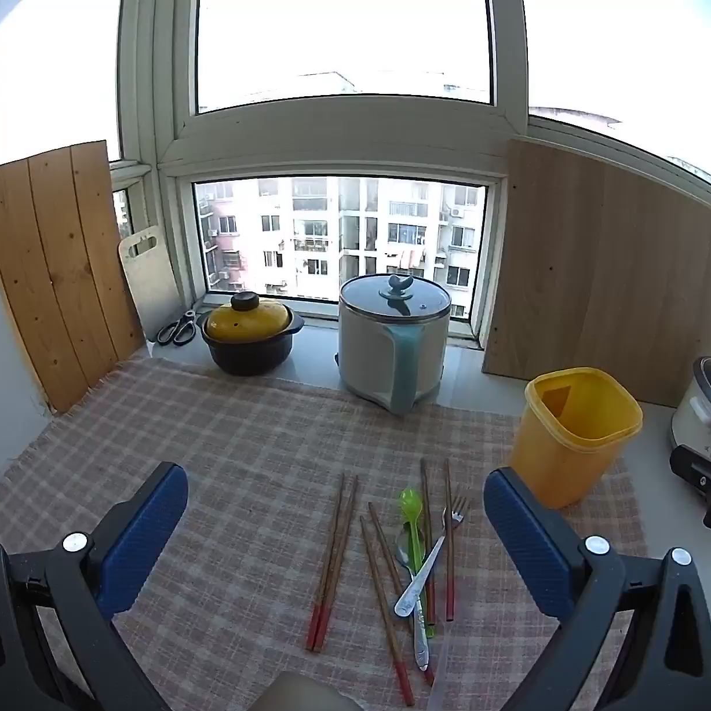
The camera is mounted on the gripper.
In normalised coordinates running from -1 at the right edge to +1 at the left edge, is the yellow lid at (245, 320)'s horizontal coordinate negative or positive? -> Positive
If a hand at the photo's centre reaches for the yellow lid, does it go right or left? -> Left
